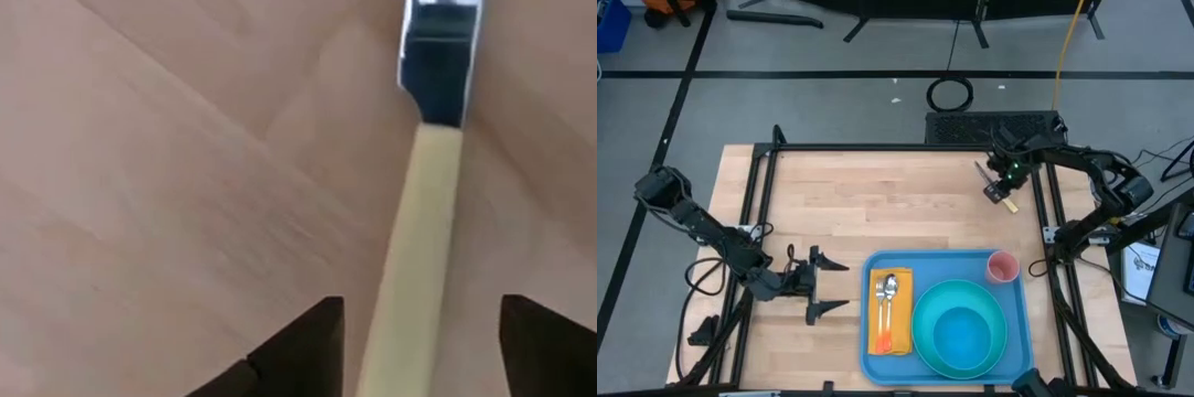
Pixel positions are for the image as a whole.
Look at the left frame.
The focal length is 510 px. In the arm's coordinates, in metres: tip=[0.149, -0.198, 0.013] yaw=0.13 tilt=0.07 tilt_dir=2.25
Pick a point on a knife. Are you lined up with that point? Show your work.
Knife: pixel (416, 259)
Going straight down, the gripper lands at: (417, 287)
Offset right in the image ~ -0.001 m
Offset up in the image ~ 0.008 m
Image right, in the arm's axes = (cos(yaw), sin(yaw)) = (cos(0.13), sin(0.13)) = (0.992, 0.130)
Image up, in the arm's axes = (-sin(yaw), cos(yaw)) = (-0.130, 0.992)
Move = offset right * image right + offset up * image up = -0.001 * (0.992, 0.130) + 0.008 * (-0.130, 0.992) = (-0.002, 0.008) m
Target = tip + move = (0.149, -0.198) + (-0.002, 0.008) = (0.147, -0.190) m
Length of the move = sqrt((-0.002)**2 + 0.008**2) = 0.008 m
Lined up (within 0.02 m)? 0.008 < 0.02, so yes
